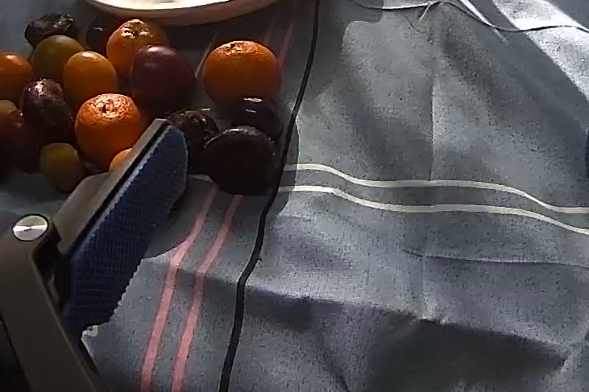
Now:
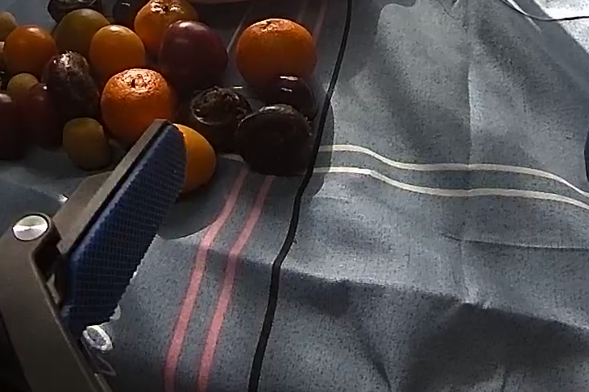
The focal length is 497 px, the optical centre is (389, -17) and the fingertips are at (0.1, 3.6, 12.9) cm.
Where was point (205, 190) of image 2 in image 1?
[177, 209]
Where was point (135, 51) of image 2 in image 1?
[107, 76]
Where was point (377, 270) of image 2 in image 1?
[337, 287]
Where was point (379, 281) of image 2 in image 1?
[338, 297]
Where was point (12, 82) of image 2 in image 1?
out of view
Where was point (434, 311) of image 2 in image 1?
[393, 326]
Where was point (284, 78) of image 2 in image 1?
[248, 100]
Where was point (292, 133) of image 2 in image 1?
[256, 153]
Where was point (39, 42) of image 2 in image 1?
[17, 69]
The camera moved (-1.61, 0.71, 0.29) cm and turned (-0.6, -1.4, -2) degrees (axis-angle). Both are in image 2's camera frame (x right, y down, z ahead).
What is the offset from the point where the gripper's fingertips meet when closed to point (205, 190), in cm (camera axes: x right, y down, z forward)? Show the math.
Match in image 1: (177, 209)
Lens distortion: too large to triangulate
Depth by eye ≈ 21.6 cm
Right of the camera ≈ -9.0 cm
Down from the camera ≈ 10.1 cm
From the fingertips = (right, down, depth) - fingertips = (-9.0, 10.1, 21.6) - (0.1, 3.6, 12.9) = (-9.1, 6.5, 8.7) cm
Is that point where the fingertips would close? no
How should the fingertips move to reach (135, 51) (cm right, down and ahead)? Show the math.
Match in image 1: (107, 76)
Lens distortion: too large to triangulate
Depth by eye ≈ 26.1 cm
Right of the camera ≈ -14.8 cm
Down from the camera ≈ 4.0 cm
From the fingertips = (right, down, depth) - fingertips = (-14.8, 4.0, 26.1) - (0.1, 3.6, 12.9) = (-14.9, 0.4, 13.2) cm
Is that point where the fingertips would close? no
